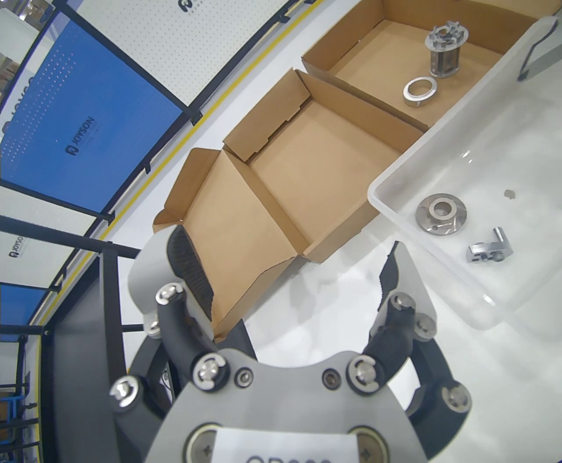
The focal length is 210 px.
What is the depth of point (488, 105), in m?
0.223
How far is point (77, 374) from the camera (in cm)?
35.9
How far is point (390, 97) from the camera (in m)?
0.338
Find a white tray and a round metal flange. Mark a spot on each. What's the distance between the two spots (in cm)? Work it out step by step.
White tray: pixel (498, 140), depth ≈ 24.8 cm
Round metal flange: pixel (441, 214), depth ≈ 25.4 cm
Gap across the image ≈ 12.8 cm
Depth gap = 25.4 - 24.8 = 0.6 cm
Distance = √(gap across the image² + depth gap²) = √(12.8² + 0.6²) = 12.8 cm
